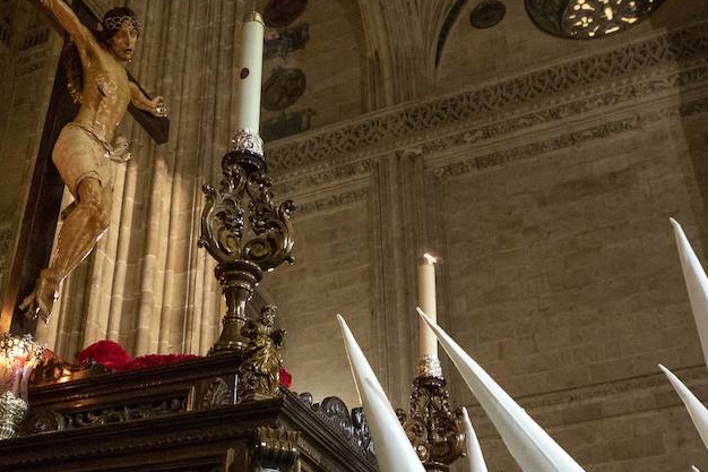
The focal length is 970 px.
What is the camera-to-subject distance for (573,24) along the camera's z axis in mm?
11774

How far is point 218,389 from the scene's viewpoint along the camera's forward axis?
76.9 inches

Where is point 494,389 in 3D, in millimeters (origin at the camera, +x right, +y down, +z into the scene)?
(251, 279, 1803)

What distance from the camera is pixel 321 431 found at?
1.81 m

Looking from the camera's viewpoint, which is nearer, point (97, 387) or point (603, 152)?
point (97, 387)

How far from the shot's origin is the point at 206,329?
476 centimetres

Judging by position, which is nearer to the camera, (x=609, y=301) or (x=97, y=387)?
(x=97, y=387)

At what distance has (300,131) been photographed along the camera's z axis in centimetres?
1203

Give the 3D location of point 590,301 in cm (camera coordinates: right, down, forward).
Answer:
(219, 62, 947)

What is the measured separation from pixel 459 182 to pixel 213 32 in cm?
515

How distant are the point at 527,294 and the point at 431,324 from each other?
7.44 meters

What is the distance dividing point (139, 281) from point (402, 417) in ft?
5.32

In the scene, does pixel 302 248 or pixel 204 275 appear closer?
pixel 204 275

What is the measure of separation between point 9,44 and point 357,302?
8.36 metres

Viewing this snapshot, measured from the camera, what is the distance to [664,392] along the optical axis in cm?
861

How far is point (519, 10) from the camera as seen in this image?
12.2 metres

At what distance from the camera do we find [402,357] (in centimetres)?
941

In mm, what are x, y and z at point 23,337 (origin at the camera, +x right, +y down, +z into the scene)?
(-779, 240, 2212)

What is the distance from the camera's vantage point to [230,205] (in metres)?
2.26

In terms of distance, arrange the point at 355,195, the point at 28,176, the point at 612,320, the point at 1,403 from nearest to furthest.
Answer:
the point at 1,403
the point at 28,176
the point at 612,320
the point at 355,195

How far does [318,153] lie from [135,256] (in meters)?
6.90

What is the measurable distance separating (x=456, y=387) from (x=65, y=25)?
6121 millimetres

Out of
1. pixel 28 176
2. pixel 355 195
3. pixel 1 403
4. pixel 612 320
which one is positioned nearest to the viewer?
pixel 1 403
